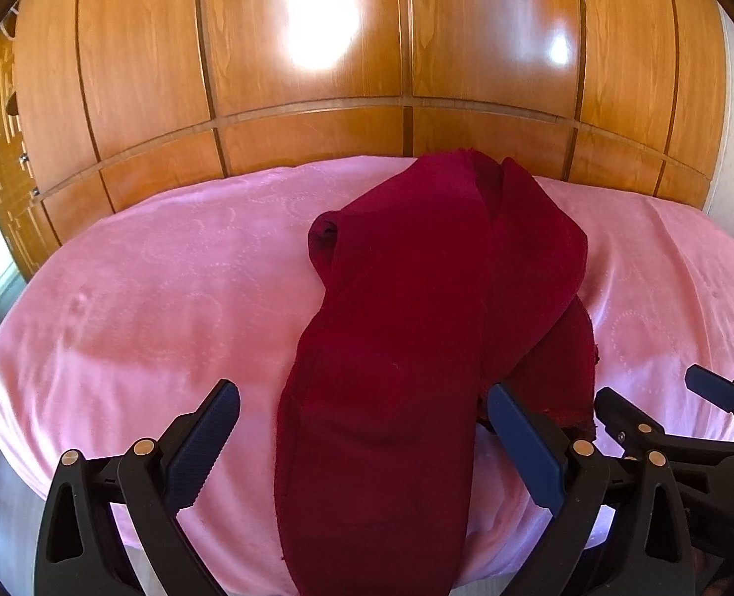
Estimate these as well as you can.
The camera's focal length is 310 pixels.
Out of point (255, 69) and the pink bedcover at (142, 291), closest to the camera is the pink bedcover at (142, 291).
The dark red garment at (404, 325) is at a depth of 21.0 centimeters.
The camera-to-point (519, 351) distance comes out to 17.2 centimeters.
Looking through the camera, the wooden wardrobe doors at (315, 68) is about 45.0 centimeters away.
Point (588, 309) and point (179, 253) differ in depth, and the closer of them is point (588, 309).
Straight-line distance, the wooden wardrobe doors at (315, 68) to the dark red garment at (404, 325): 52.9 centimeters.
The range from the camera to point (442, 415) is 16.1 centimeters.
